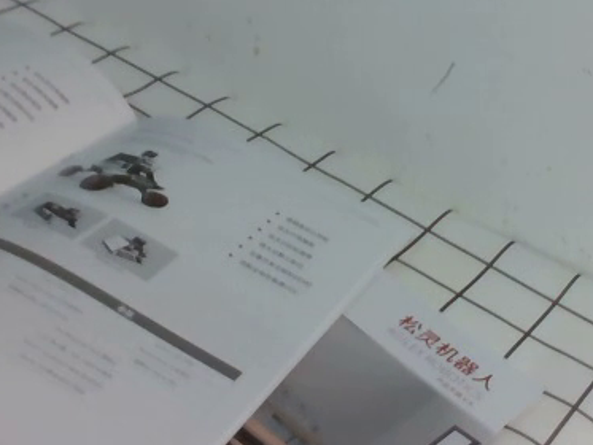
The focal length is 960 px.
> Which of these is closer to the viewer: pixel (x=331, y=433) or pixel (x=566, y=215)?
pixel (x=331, y=433)
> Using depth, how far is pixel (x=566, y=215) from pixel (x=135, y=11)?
36.6 cm
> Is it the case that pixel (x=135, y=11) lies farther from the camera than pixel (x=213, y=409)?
yes
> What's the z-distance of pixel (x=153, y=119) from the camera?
67.1 cm
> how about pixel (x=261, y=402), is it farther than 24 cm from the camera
yes
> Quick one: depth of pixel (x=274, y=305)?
52.3 cm
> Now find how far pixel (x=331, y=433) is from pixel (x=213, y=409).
5.8 cm
